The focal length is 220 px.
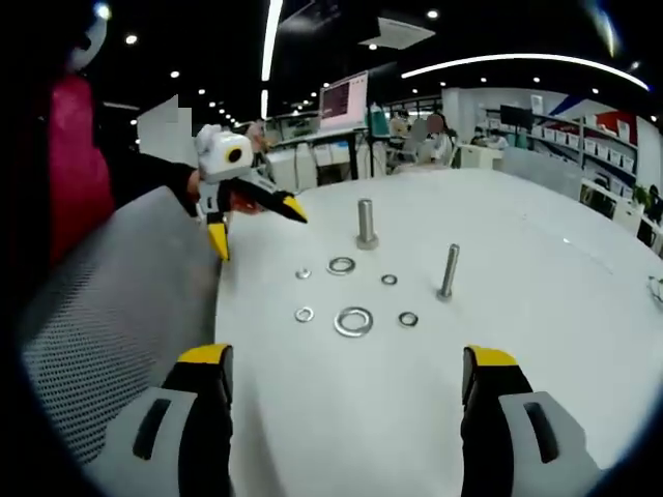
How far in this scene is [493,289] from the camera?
0.205m

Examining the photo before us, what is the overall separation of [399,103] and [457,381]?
18.905ft

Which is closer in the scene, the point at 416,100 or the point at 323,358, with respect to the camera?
the point at 323,358

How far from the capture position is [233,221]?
0.492 meters

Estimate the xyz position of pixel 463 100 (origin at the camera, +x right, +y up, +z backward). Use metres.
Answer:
(2.830, 3.457, -3.477)

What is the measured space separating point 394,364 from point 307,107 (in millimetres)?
5559

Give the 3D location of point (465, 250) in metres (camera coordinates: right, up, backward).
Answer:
(0.185, 0.005, -0.282)

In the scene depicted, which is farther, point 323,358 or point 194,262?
point 194,262

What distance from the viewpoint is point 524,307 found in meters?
0.171

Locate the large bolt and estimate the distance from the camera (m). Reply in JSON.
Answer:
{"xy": [365, 224], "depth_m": 0.294}

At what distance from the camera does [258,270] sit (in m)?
0.290

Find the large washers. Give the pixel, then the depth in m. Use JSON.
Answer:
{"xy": [352, 322], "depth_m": 0.198}

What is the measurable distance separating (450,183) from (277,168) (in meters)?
1.871

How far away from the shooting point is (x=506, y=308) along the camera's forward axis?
0.583 ft

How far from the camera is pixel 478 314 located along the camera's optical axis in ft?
0.593

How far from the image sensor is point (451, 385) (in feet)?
0.417

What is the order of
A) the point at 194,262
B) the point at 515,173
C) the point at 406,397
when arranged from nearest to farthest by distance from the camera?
1. the point at 406,397
2. the point at 194,262
3. the point at 515,173

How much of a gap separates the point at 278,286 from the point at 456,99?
5601 mm

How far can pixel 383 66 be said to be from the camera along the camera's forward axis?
9.417ft
